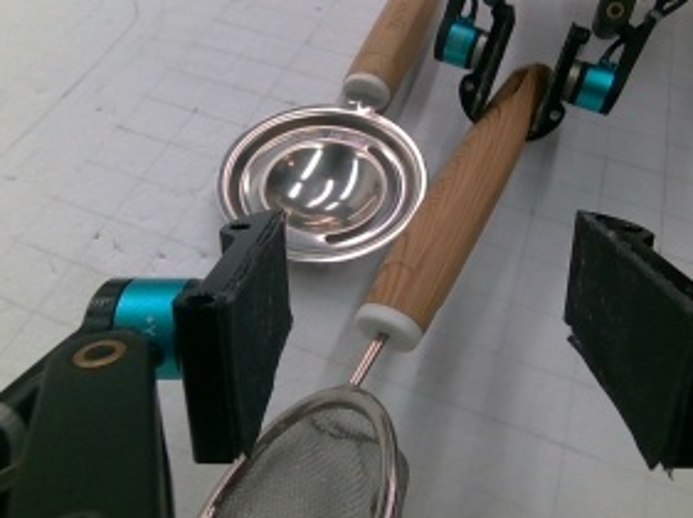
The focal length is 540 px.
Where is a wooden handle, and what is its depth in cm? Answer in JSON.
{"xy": [457, 213], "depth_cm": 15.3}
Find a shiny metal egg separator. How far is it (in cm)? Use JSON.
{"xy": [324, 181], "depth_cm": 19.1}
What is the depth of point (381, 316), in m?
0.13
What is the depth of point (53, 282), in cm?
17.6
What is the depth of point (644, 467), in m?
0.15
